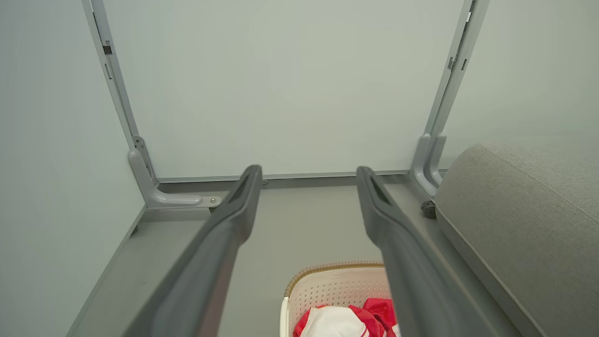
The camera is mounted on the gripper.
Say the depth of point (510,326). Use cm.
approx. 50.9 centimetres
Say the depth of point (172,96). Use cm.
approx. 65.8 centimetres
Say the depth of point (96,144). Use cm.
approx. 48.1 centimetres
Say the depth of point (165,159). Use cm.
approx. 76.1 centimetres
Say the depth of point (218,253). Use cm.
approx. 6.8 centimetres
